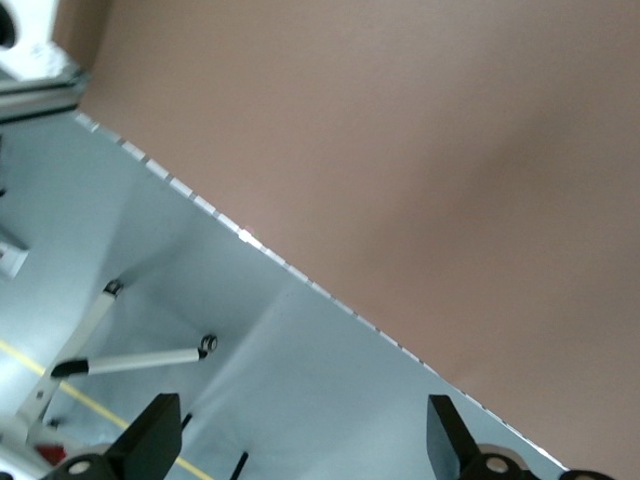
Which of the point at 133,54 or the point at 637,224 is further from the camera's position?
the point at 133,54

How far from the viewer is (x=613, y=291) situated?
0.47 metres

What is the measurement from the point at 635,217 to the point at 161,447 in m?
0.49

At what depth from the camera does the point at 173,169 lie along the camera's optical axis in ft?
1.84

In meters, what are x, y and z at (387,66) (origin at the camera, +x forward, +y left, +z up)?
(0.437, -0.071, 0.181)

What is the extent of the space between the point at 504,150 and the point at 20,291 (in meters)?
2.32

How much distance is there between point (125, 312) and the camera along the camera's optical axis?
6.276 ft

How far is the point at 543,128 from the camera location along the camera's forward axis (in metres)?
0.42

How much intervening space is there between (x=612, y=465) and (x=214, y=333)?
4.988ft

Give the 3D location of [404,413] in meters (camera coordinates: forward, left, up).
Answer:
(1.733, -0.356, -0.729)

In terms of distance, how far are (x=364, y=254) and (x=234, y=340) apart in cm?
140.3

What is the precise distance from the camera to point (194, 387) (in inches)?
79.58

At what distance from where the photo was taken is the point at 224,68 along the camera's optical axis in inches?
19.14

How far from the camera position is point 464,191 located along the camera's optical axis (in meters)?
0.47

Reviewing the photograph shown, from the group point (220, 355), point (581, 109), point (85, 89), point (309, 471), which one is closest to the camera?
point (581, 109)

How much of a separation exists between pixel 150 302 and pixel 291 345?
0.65 m

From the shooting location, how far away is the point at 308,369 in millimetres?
1766

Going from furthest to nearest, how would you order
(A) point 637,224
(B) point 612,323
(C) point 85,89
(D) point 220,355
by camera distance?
(D) point 220,355
(C) point 85,89
(B) point 612,323
(A) point 637,224

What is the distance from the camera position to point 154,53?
19.73 inches

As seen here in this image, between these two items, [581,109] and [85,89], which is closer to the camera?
[581,109]

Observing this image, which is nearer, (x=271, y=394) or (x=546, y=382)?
(x=546, y=382)

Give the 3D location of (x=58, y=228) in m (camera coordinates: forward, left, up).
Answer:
(1.796, 1.109, 0.048)

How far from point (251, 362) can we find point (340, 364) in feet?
1.34
